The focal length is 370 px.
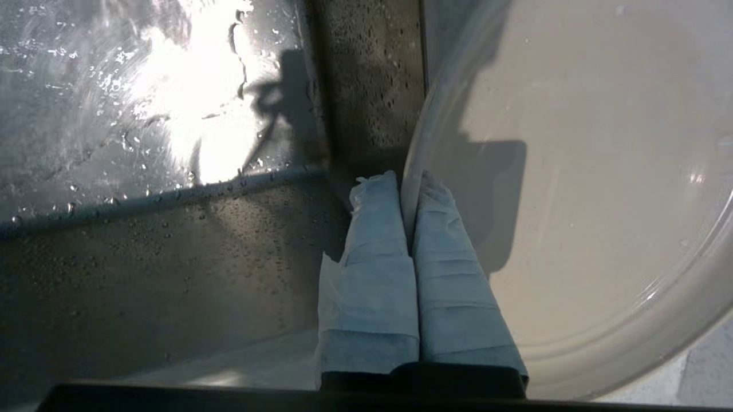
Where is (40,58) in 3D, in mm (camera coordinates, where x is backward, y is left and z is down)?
(-272, 244, -111)

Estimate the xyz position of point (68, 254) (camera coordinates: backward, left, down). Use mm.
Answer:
(-276, 227, 36)

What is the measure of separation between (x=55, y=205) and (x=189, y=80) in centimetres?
15.1

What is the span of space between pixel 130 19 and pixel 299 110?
0.14 meters

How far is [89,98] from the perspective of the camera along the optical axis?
0.939 feet

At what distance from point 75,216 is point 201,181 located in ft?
0.34

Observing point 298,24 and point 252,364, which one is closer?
point 252,364

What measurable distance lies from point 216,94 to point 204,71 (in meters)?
0.02

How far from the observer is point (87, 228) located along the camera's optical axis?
29.6 centimetres

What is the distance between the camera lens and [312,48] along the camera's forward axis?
0.32m

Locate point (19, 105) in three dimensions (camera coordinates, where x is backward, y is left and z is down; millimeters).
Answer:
(-276, 264, -77)

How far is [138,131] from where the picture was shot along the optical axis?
302 millimetres

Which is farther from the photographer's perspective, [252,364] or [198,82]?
[198,82]

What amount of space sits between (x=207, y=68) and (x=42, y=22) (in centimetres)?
11.3

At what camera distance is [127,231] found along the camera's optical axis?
29.4 cm

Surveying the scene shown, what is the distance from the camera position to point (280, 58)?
1.033 feet

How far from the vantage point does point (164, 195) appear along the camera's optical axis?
1.047ft

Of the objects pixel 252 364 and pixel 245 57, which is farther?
pixel 245 57

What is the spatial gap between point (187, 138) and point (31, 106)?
11.0 centimetres

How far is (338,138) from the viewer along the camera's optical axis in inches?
13.53

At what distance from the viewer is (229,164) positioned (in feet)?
1.07
